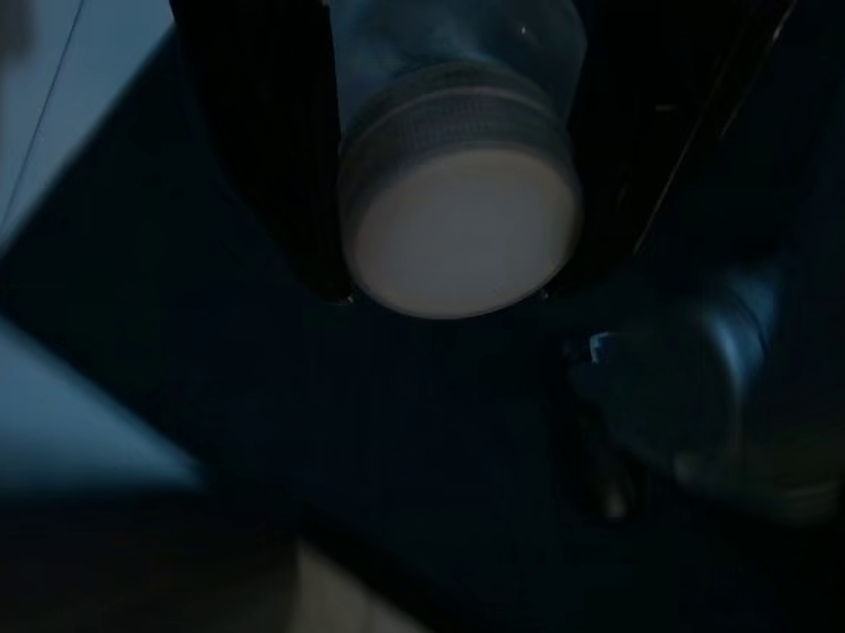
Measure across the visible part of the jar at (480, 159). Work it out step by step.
True span: about 2.9 cm
Opposite edges: (341, 159), (570, 159)
Span in pixels = 570 - 341 = 229 px
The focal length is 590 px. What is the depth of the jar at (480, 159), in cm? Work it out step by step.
Depth = focal length * true span / span in pixels = 590 * 2.9 / 229 = 7.5 cm
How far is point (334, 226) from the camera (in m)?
0.081
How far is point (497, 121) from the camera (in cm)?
6.7
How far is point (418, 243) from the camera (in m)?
0.078
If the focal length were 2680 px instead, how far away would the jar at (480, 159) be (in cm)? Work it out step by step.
Depth = focal length * true span / span in pixels = 2680 * 2.9 / 229 = 33.9 cm
